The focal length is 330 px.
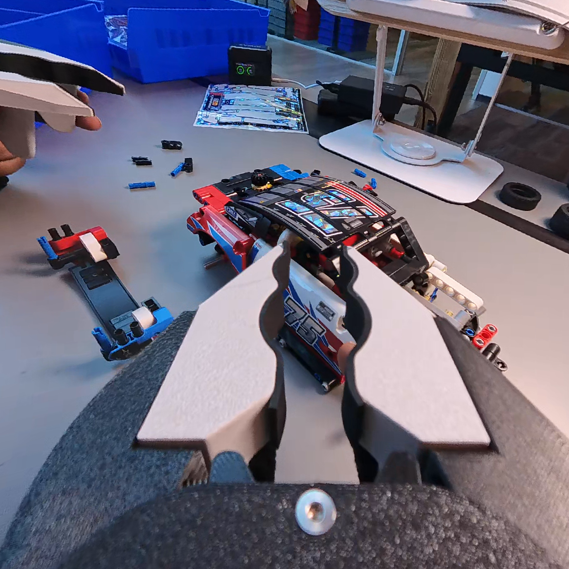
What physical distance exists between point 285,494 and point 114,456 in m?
0.033

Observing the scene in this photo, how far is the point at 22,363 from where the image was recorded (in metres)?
0.210

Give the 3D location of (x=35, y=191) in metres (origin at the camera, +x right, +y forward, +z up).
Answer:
(-0.231, 0.337, 0.088)

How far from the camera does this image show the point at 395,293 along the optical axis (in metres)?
0.100

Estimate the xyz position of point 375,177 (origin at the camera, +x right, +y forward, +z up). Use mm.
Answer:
(113, 396, 132)

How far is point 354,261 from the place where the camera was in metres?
0.117

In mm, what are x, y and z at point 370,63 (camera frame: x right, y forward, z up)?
(1068, 3946, 2718)

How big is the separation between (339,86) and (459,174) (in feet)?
0.784

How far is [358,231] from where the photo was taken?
0.655 feet

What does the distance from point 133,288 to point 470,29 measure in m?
0.376

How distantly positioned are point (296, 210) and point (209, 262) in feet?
0.280

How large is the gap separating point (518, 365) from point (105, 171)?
419mm

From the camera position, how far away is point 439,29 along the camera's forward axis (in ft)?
1.038

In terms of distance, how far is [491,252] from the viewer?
0.300 metres

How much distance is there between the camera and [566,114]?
115.34 inches

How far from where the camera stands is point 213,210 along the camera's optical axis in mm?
244

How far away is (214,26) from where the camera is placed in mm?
590

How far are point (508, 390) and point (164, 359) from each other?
79mm
